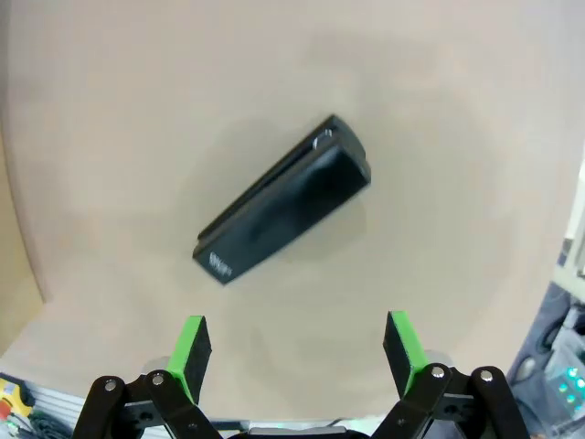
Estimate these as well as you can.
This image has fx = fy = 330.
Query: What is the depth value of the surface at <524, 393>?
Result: 152.2 centimetres
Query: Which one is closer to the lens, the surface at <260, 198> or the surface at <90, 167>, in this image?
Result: the surface at <260, 198>
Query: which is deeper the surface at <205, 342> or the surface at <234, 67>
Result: the surface at <234, 67>
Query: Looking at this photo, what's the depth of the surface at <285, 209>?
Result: 16.8 centimetres
